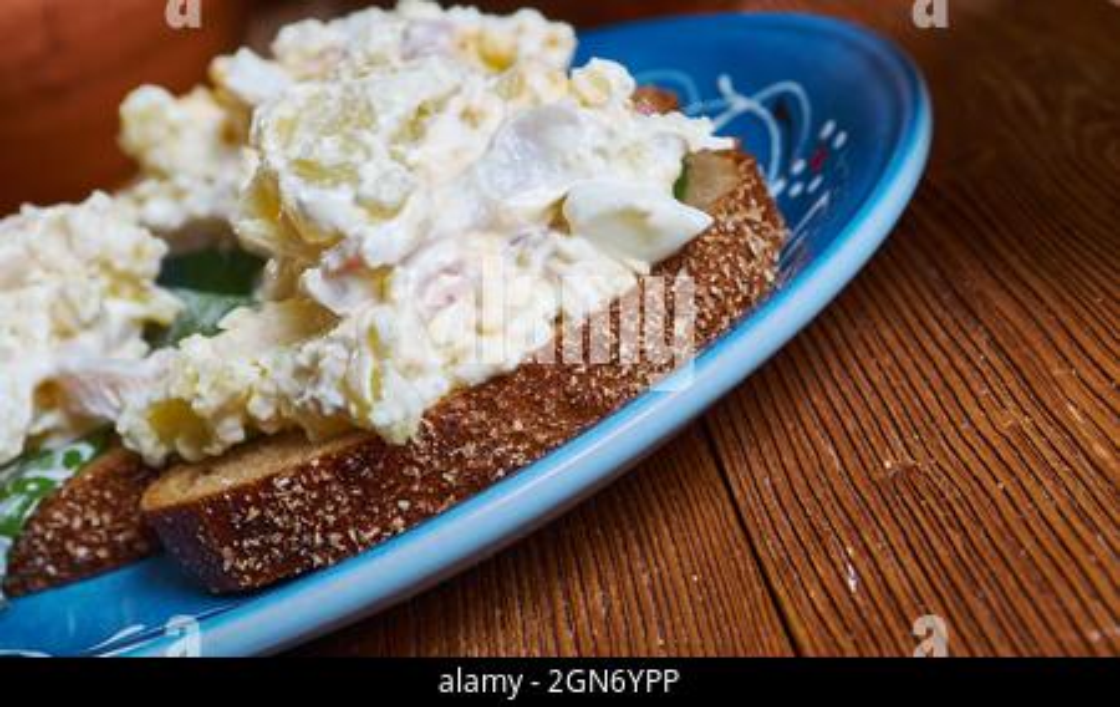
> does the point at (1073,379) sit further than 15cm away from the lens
yes
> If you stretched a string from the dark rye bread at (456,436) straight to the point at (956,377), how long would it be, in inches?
Around 3.1in.
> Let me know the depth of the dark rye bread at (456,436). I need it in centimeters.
Close to 31.3cm.
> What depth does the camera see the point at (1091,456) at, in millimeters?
About 299mm.
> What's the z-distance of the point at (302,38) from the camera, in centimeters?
Somewhere near 38.9cm.
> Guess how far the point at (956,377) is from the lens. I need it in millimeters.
Around 326mm.
